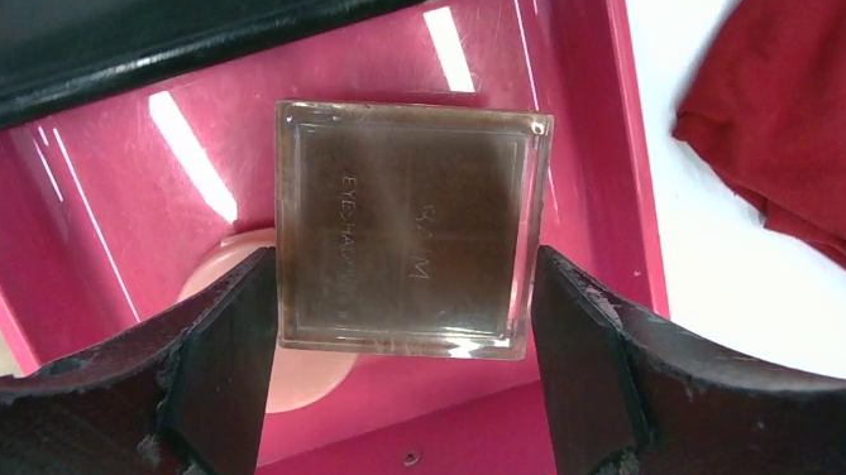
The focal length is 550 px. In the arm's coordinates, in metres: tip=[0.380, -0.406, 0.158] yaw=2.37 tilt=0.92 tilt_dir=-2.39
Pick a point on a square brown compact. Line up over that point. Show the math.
Square brown compact: at (411, 180)
Where the gripper would land: (407, 259)
Offset right in the image ≈ 0.000 m
Offset up in the image ≈ 0.021 m
Image right, in the arm's axes = (cos(yaw), sin(yaw)) = (cos(2.37), sin(2.37)) = (-0.717, 0.697)
Image up, in the arm's axes = (-sin(yaw), cos(yaw)) = (-0.697, -0.717)
Move = offset right * image right + offset up * image up = 0.000 * (-0.717, 0.697) + 0.021 * (-0.697, -0.717) = (-0.015, -0.015) m
Target = tip + move = (0.380, -0.406) + (-0.015, -0.015) = (0.365, -0.421) m
Length of the move = sqrt((-0.015)^2 + (-0.015)^2) = 0.021 m
Lined up before moving (within 0.02 m)? 0.021 >= 0.02, so no
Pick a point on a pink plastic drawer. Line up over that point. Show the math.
Pink plastic drawer: at (87, 198)
Where the gripper would land: (407, 259)
Offset right in the image ≈ -0.092 m
Offset up in the image ≈ 0.018 m
Image right, in the arm's axes = (cos(yaw), sin(yaw)) = (cos(2.37), sin(2.37)) = (-0.717, 0.697)
Image up, in the arm's axes = (-sin(yaw), cos(yaw)) = (-0.697, -0.717)
Move = offset right * image right + offset up * image up = -0.092 * (-0.717, 0.697) + 0.018 * (-0.697, -0.717) = (0.053, -0.077) m
Target = tip + move = (0.380, -0.406) + (0.053, -0.077) = (0.433, -0.483) m
Length of the move = sqrt(0.053^2 + (-0.077)^2) = 0.093 m
Lined up before moving (within 0.02 m)? 0.093 >= 0.02, so no
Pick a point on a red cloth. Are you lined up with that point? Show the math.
Red cloth: at (809, 113)
Where the gripper would land: (407, 259)
Offset right in the image ≈ 0.218 m
Offset up in the image ≈ 0.063 m
Image right, in the arm's axes = (cos(yaw), sin(yaw)) = (cos(2.37), sin(2.37)) = (-0.717, 0.697)
Image up, in the arm's axes = (-sin(yaw), cos(yaw)) = (-0.697, -0.717)
Move = offset right * image right + offset up * image up = 0.218 * (-0.717, 0.697) + 0.063 * (-0.697, -0.717) = (-0.200, 0.107) m
Target = tip + move = (0.380, -0.406) + (-0.200, 0.107) = (0.180, -0.299) m
Length of the move = sqrt((-0.200)^2 + 0.107^2) = 0.227 m
Lined up (within 0.02 m)? 0.227 >= 0.02, so no
